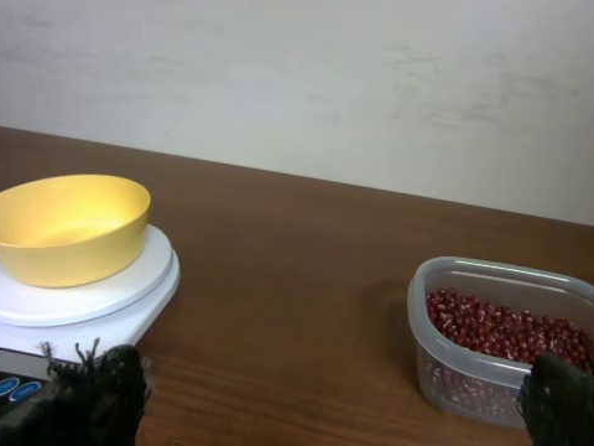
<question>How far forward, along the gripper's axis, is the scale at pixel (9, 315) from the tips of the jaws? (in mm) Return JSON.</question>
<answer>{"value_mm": 152}</answer>
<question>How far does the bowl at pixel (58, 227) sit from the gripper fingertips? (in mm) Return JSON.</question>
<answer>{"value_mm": 362}</answer>
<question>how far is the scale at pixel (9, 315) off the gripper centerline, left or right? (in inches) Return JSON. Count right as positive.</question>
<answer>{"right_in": -9.1}</answer>
